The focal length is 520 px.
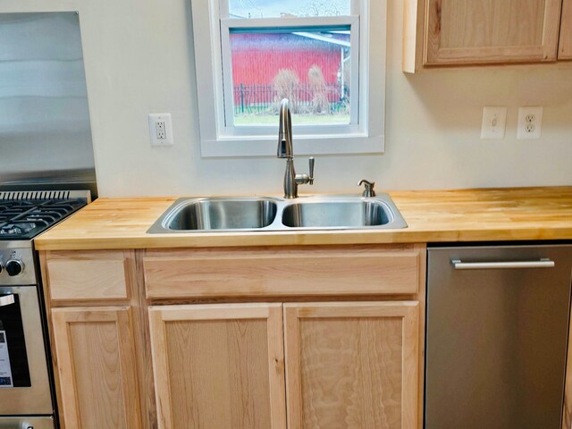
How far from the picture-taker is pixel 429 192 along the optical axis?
2.03 metres

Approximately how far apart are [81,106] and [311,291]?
3.83 ft

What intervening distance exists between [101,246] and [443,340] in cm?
106

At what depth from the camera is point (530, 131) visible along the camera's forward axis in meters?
2.01

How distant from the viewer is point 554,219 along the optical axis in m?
1.58

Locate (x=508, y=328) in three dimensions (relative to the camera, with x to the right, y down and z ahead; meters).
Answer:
(0.67, 0.34, 1.57)

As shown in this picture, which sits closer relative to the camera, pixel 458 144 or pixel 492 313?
pixel 492 313

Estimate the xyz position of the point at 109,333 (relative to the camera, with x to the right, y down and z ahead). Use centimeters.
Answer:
(-54, 37, 160)

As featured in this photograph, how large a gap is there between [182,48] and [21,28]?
2.00 feet

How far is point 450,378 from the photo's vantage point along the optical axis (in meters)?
1.60

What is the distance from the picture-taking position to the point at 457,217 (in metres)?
1.63

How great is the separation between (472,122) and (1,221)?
172 centimetres

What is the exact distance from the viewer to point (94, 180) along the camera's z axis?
81.7 inches

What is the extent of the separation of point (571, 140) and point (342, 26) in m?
0.99

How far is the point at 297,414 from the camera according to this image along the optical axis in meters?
1.63

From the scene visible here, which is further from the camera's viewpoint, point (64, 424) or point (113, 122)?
point (113, 122)

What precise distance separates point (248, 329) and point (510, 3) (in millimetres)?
1305

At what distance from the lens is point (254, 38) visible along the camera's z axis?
6.63 ft

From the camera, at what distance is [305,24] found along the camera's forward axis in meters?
1.97

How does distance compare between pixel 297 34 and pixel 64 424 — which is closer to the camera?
pixel 64 424

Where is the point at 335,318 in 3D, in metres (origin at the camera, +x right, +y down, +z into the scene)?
(0.15, 0.31, 1.57)
